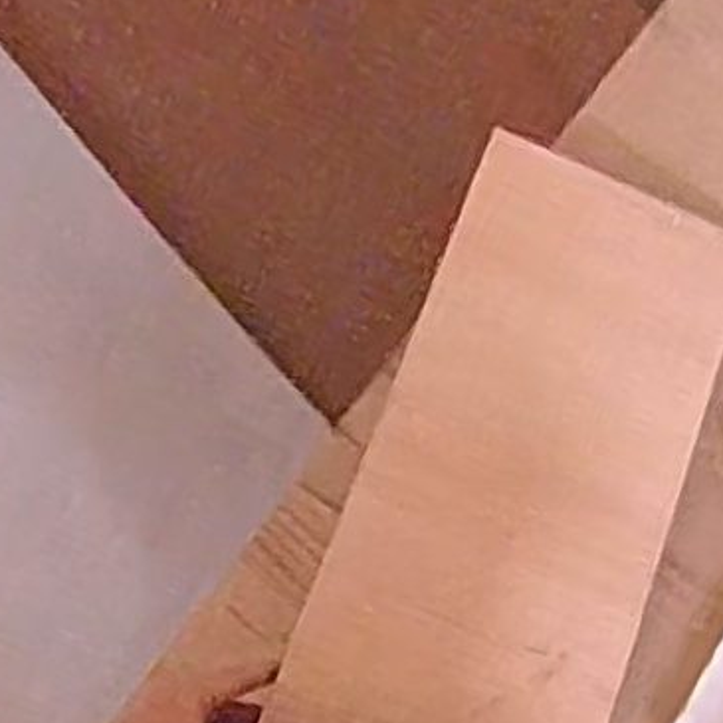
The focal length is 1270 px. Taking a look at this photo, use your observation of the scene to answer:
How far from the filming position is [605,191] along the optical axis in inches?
30.54

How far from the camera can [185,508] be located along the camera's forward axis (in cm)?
136.4

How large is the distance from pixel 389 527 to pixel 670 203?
275 mm

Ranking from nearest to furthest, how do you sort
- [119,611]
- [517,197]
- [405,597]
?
[405,597] → [517,197] → [119,611]

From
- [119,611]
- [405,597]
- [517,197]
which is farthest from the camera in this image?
[119,611]

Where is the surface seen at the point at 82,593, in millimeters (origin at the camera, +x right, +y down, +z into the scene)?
(-286, 239, 1327)

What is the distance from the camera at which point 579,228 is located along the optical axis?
2.495 ft

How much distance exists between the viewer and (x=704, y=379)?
0.738 metres

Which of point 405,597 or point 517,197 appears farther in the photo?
point 517,197

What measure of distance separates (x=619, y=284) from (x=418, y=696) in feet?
0.886

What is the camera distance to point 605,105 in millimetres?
832

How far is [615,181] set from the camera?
0.783 m

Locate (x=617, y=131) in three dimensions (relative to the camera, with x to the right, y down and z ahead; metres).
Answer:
(0.163, -0.146, 0.819)

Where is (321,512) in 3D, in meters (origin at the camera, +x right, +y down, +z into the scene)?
(-0.023, 0.085, 0.723)

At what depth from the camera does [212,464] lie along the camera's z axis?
1.370 metres

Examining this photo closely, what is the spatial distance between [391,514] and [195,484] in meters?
0.693

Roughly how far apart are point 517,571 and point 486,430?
82mm

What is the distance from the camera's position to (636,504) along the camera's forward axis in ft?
2.320

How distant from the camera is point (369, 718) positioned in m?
0.660

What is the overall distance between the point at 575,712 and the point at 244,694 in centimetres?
17.7

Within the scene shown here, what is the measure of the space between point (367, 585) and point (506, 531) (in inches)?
3.29

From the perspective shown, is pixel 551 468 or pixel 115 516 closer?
pixel 551 468
